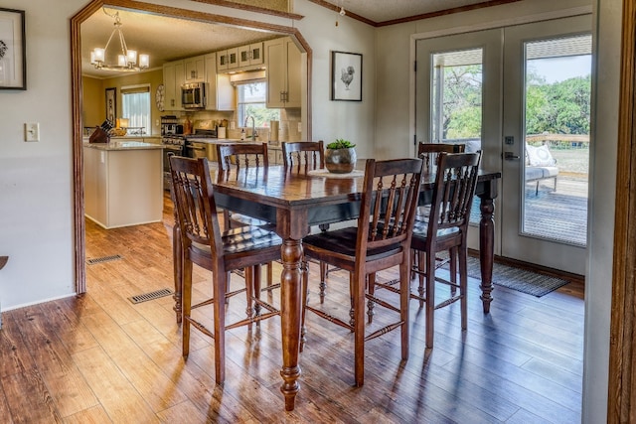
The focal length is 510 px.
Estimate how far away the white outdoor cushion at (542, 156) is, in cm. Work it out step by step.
Edges: (526, 160), (555, 160)
Physical size ≈ 23.1 cm
Size in the image = 555 - 526 = 29 px
Depth = focal length × physical size / size in the image = 510 × 23.1 / 29 = 406.2 cm
